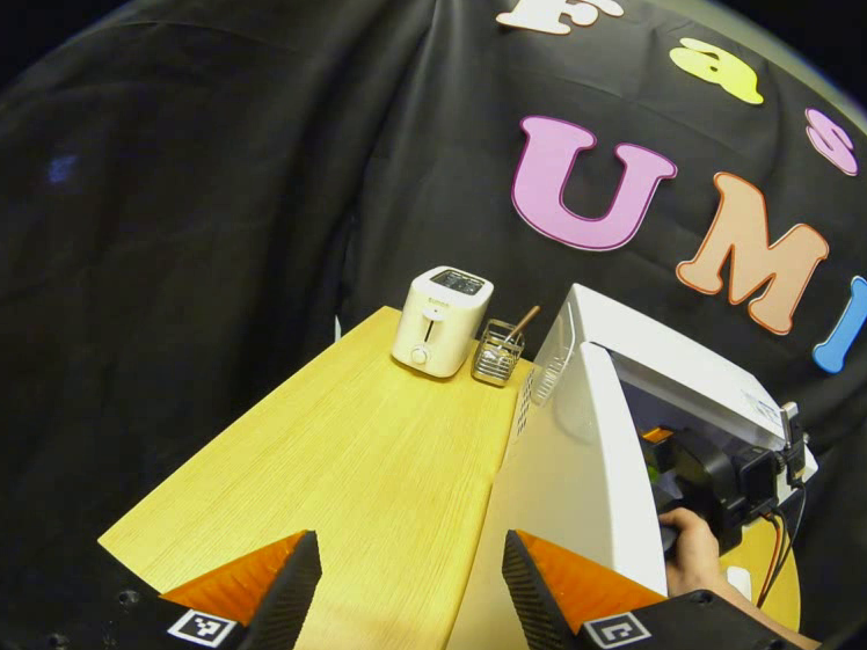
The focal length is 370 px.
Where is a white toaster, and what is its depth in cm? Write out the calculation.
Position in the image: (439, 319)
Edges: (404, 307), (474, 334)
Apparent size = sqrt((474 - 404)^2 + (334 - 307)^2) = 75 px
True size ≈ 12.3 cm
Distance from the camera = focal length * true size / apparent size = 370 * 12.3 / 75 = 60.7 cm
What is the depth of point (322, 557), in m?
0.30
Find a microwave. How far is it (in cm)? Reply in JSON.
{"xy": [671, 371], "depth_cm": 32.3}
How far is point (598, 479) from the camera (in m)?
0.18
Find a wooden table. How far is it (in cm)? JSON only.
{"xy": [358, 464], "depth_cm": 41.8}
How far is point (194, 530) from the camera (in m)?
0.28
